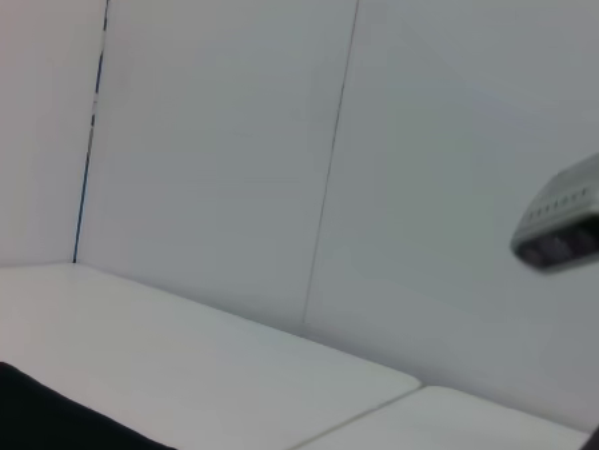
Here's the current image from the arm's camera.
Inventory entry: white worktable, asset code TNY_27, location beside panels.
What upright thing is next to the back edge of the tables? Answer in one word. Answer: Wall
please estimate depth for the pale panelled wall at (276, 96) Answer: Roughly 103.9 centimetres.
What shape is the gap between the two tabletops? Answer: A straight, narrow line
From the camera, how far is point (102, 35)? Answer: Looks like 116.6 centimetres.
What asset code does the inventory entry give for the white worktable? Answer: TNY_27
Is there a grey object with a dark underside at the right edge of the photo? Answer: Yes, a grey object with a dark underside is partly in view at the right edge.
